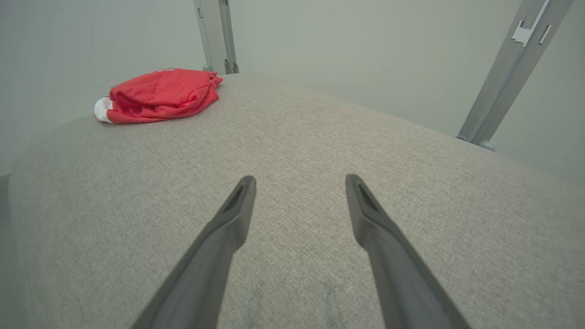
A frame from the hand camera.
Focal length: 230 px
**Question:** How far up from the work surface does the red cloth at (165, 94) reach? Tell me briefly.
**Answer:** As it sits, the red cloth at (165, 94) is 45 mm tall.

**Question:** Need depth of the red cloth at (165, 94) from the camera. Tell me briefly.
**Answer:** The estimated depth of the red cloth at (165, 94) from the camera is 353 mm.

